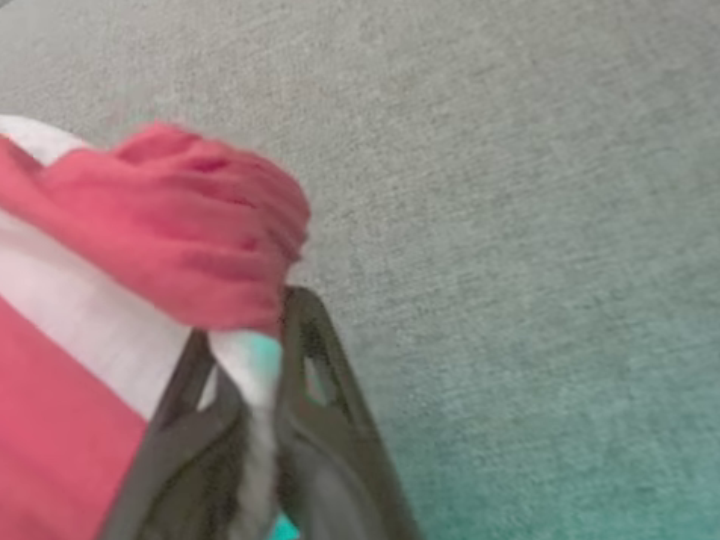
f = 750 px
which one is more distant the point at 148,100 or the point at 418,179 point at 148,100
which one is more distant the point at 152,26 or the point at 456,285 point at 152,26
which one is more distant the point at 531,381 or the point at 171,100 point at 171,100
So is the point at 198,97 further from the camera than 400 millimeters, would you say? nope
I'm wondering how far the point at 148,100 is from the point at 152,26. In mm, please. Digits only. 43
